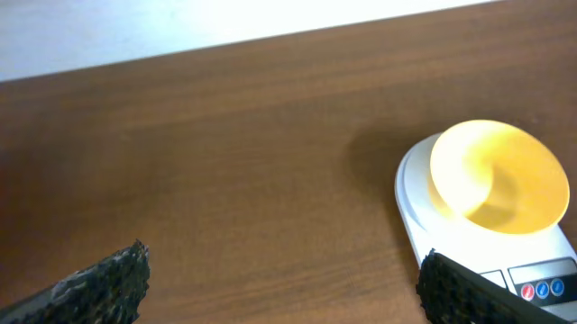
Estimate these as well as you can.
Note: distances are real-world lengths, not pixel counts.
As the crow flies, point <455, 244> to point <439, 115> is nineteen centimetres.
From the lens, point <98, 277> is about seven centimetres away.
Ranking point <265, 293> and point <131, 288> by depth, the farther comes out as point <265, 293>.
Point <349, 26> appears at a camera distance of fifty-one centimetres.
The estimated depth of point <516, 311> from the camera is six centimetres.
